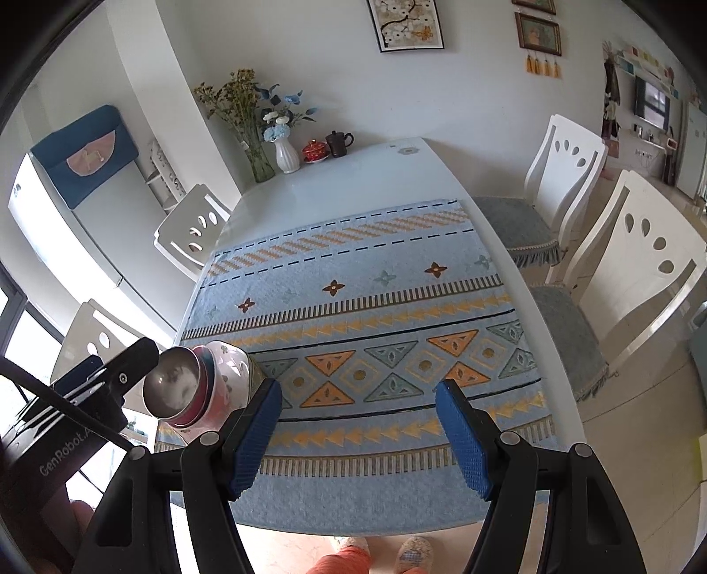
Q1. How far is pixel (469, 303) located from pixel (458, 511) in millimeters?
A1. Looks like 329 mm.

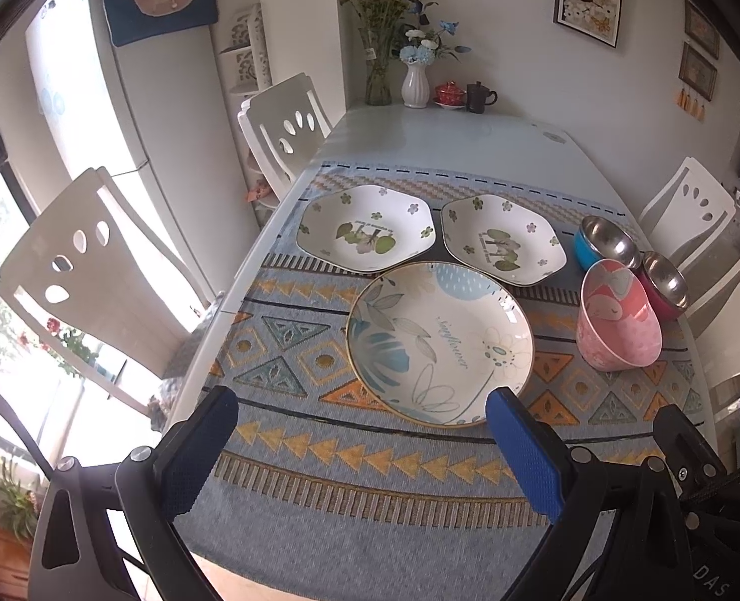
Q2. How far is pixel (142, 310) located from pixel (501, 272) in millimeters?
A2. Looks like 734 mm.

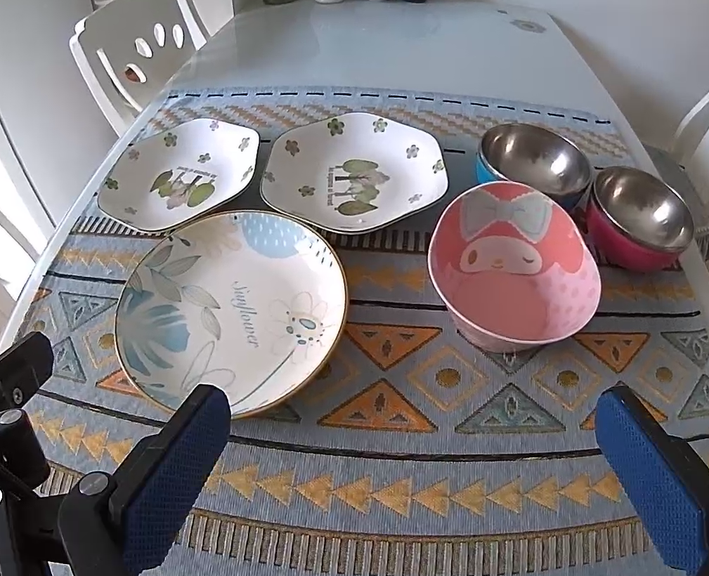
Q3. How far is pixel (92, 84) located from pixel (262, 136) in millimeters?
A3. Looks like 343 mm.

